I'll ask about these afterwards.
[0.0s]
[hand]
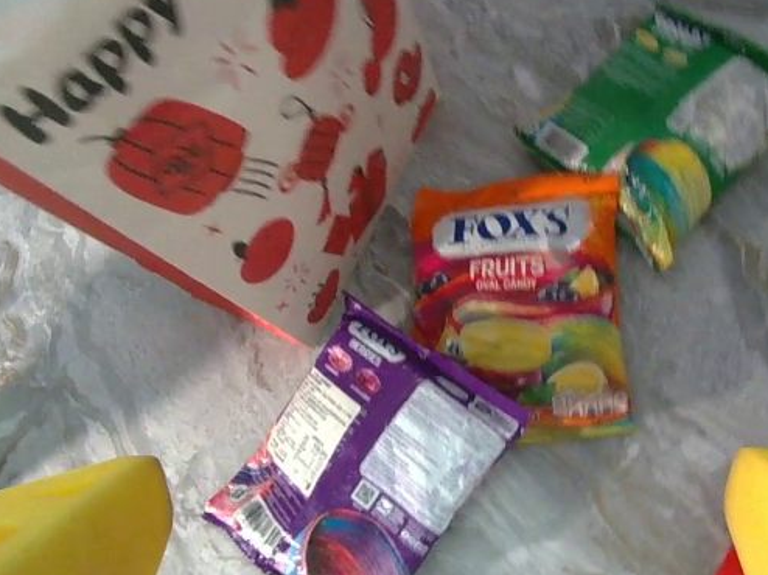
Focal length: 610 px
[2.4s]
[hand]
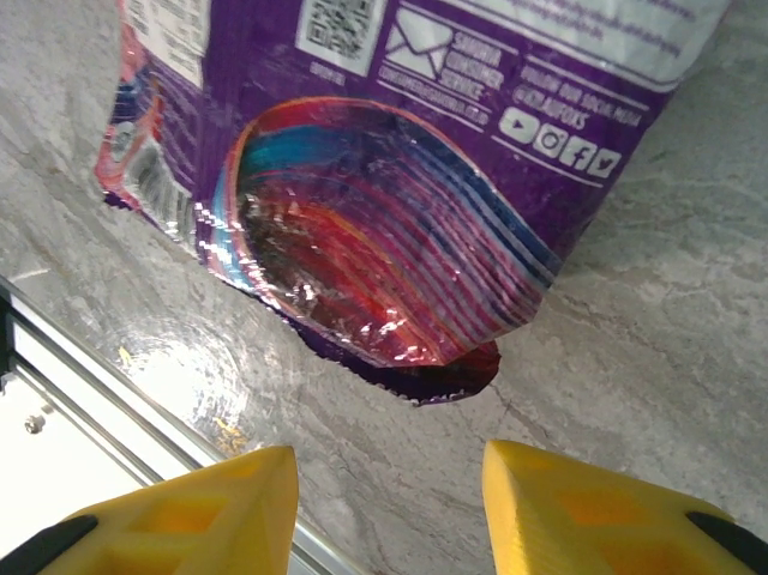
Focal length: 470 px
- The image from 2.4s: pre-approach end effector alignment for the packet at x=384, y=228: 1 mm to the left, then 49 mm up.
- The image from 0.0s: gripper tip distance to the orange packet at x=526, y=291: 268 mm.
